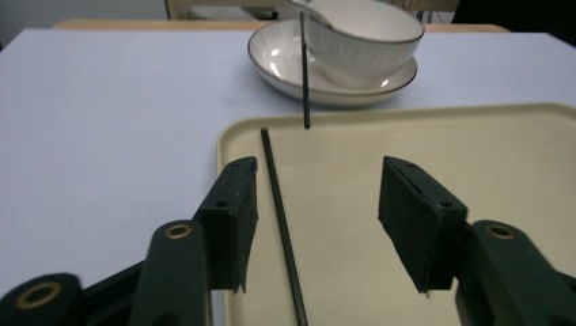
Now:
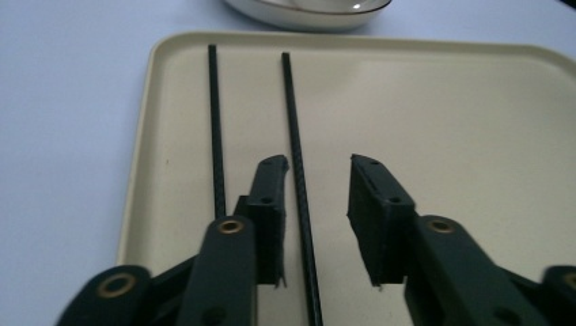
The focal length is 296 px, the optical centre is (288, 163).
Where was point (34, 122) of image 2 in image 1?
[133, 214]
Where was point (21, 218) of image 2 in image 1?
hidden
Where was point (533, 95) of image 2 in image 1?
[558, 155]
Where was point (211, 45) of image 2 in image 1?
[262, 129]
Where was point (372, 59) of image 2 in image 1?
[404, 128]
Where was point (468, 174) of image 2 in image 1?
hidden
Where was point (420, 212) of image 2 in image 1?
hidden
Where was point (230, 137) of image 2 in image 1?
[293, 220]
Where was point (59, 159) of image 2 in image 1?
hidden
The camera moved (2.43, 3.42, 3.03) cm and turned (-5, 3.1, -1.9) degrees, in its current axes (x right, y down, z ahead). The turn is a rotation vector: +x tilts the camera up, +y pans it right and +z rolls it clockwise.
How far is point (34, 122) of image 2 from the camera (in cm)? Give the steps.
Match in image 1: (133, 214)
Lens distortion: small
Without the rotation = (133, 214) rotated by (5, -3.1, 1.9) degrees = (113, 183)
Parallax in x = 113 - 34 = 79 px
Pixels from centre = 113 - 288 = -175 px
Depth = (focal length × move right - pixels from centre × move ahead) / parallax = (296 × 2.43 - (-175) × 3.03) / 79 = (719.28 - (-530.25)) / 79 = 1249.53 / 79 = 15.8 cm
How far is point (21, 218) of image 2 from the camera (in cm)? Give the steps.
Match in image 1: hidden, so can't triangulate
Depth ≈ 12.2 cm
